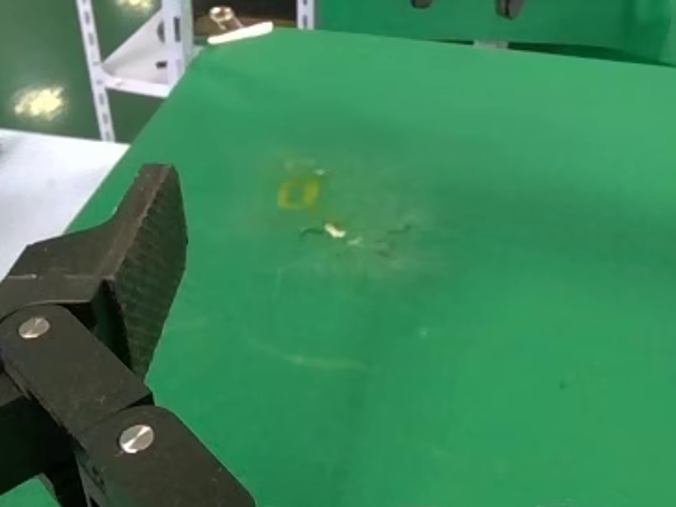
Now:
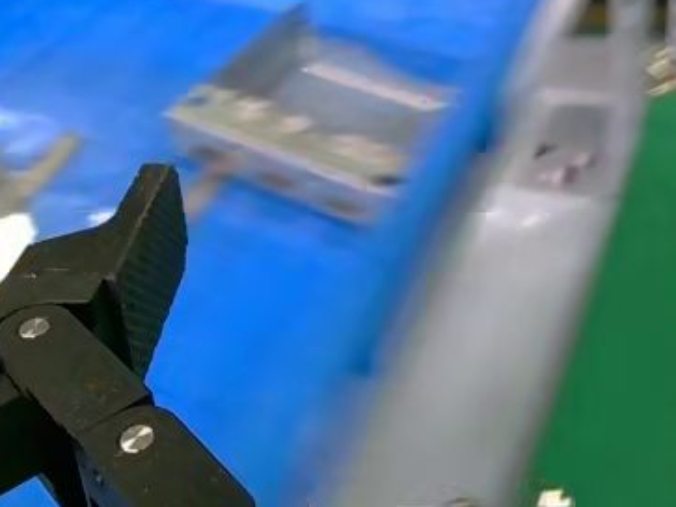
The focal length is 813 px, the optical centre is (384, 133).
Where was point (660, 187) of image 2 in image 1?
[189, 112]
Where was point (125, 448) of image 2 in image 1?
on the gripper
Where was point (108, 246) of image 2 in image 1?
on the gripper
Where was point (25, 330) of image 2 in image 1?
on the gripper
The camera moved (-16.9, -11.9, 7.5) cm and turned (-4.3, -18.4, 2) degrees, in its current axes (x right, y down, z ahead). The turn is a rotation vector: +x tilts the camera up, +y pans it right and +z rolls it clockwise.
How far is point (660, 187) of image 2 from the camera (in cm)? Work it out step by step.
Same point in image 1: (189, 112)
Lens distortion: small
Corrected for the turn = (189, 112) rotated by (4.3, 18.4, -2) degrees = (452, 54)
Shift in x = 452 − 660 = -208 px
Pixels from centre = 452 − 384 = 68 px
Depth = (focal length × move right − pixels from centre × move ahead) / shift = (813 × (-16.9) − 68 × 7.5) / (-208) = (-13739.7 − 510) / (-208) = -14249.7 / (-208) = 68.5 cm
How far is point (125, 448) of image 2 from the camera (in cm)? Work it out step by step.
Same point in image 1: it moves with the camera, so can't triangulate
Depth ≈ 8.6 cm
